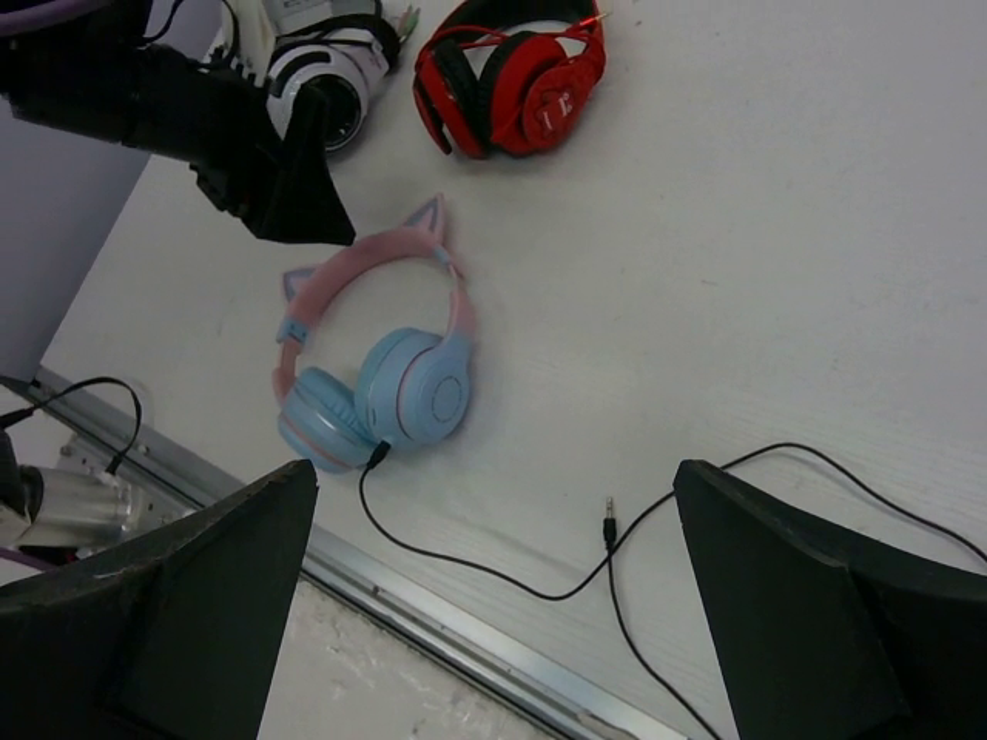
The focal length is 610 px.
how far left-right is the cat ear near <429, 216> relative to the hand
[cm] Left by 5.5 cm
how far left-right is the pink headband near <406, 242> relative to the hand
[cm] Left by 7.5 cm
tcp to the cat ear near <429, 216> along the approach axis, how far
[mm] 357 mm
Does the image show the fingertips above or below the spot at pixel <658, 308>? Below
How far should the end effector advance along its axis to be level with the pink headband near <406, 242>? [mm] 343 mm
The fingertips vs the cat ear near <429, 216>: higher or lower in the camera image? Lower
